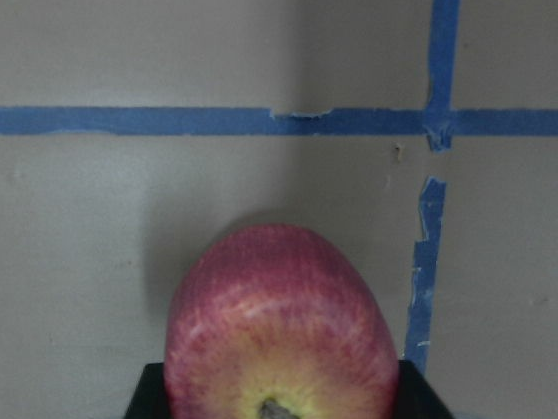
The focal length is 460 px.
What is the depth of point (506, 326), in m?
0.19
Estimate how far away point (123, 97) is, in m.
0.17
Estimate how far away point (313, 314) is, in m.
0.13
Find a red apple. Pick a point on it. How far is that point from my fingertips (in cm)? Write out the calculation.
Where the fingertips would meet: at (276, 381), depth ≈ 16.0 cm
Red apple: at (281, 360), depth ≈ 12.7 cm
Forward = object depth - fingertip depth = 12.7 - 16.0 = -3.3 cm
Right of the fingertips ≈ -0.1 cm
Down from the fingertips ≈ -1.7 cm
Straight-line distance = √(forward² + right² + down²) = √((-3.3)² + (-0.1)² + (-1.7)²) = 3.7 cm
